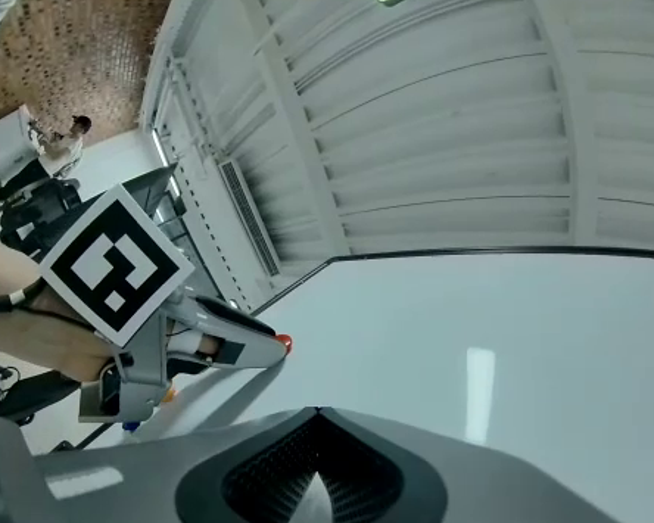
(1) Depth of the spot at pixel (x=302, y=168) from the viewer? A rough figure will do. Say it as you would aloud.
Solution: One hundred sixty-seven centimetres.
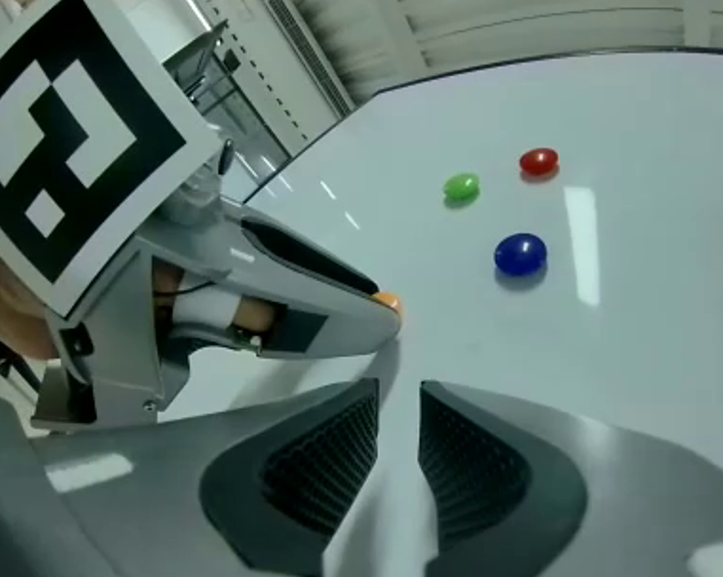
(2) Depth of the spot at pixel (x=490, y=120) from the viewer? A rough figure will do. Say it as you would aloud.
Solution: Twenty-six centimetres.
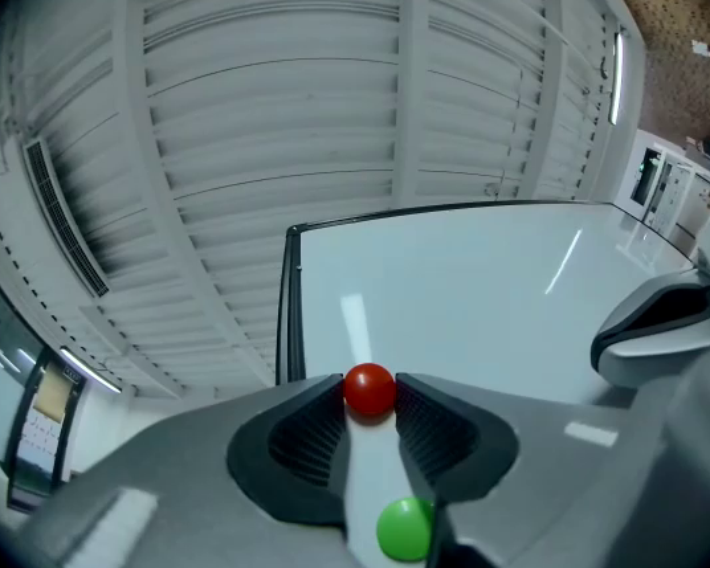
(3) Depth of the spot at pixel (x=445, y=99) from the viewer? A rough figure will do. Say it as you would aloud.
Solution: One hundred centimetres.
